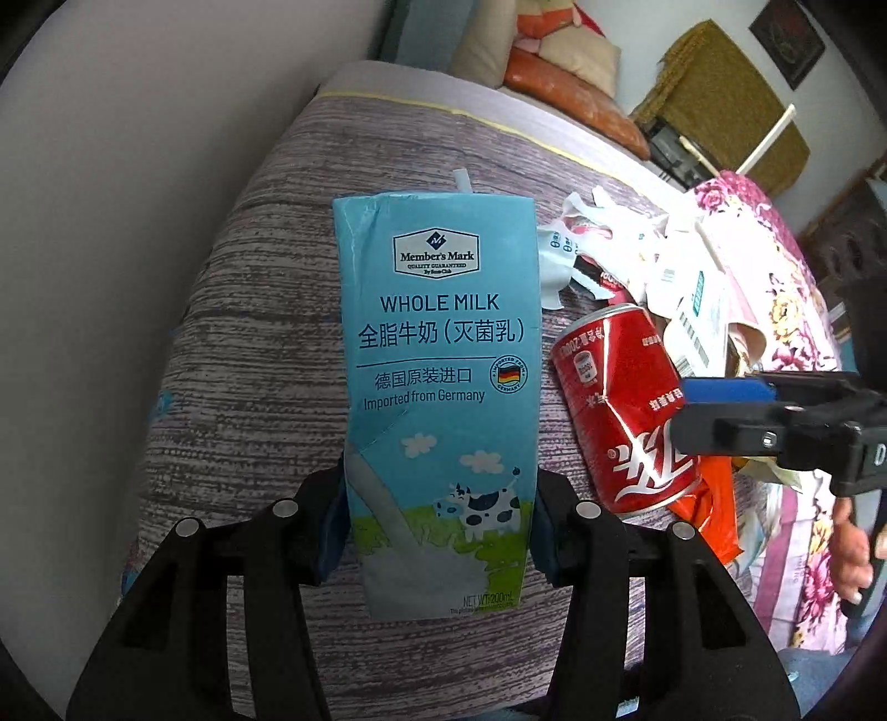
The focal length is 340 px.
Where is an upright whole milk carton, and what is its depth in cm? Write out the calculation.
Pixel: (438, 389)
Edge pixels: (349, 409), (539, 399)
Apparent size = sqrt((539 - 349)**2 + (409 - 399)**2) = 190 px
Actual size ~ 4.6 cm
Distance = focal length * actual size / apparent size = 340 * 4.6 / 190 = 8.2 cm
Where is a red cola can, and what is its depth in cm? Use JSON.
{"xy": [624, 411], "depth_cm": 13.6}
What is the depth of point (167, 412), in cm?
10.9
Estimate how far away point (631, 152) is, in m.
0.93
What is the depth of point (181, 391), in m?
0.12
